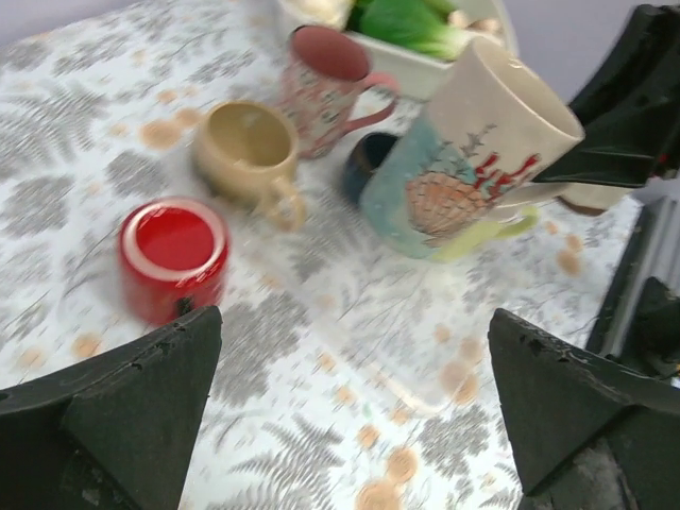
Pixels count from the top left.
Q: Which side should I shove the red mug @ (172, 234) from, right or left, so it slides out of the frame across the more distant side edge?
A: left
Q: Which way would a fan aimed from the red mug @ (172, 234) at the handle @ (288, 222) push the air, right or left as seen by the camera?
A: right
